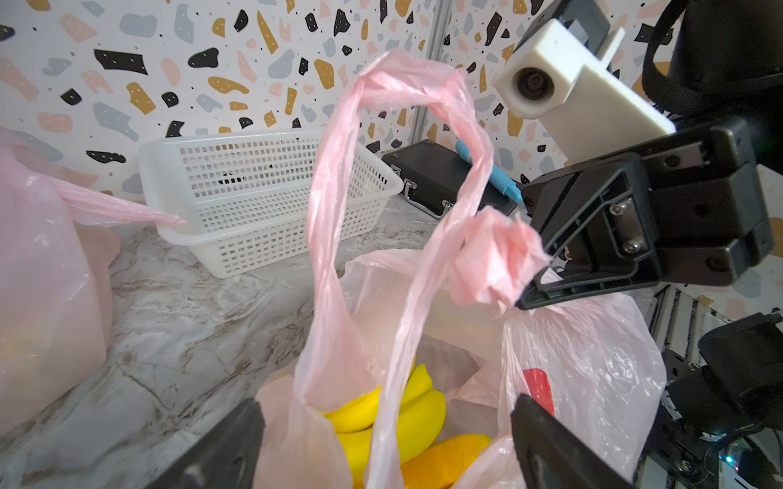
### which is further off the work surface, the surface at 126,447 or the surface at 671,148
the surface at 671,148

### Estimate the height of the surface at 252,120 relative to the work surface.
approx. 9.8 cm

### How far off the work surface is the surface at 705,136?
approx. 30.5 cm

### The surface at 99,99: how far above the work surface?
approx. 14.6 cm

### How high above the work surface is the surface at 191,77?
approx. 17.0 cm

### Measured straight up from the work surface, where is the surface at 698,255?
approx. 26.6 cm

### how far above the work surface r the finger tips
approx. 22.5 cm

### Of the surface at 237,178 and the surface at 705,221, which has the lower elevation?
the surface at 237,178

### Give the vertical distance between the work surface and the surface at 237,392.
approx. 0.0 cm

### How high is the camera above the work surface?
approx. 32.4 cm

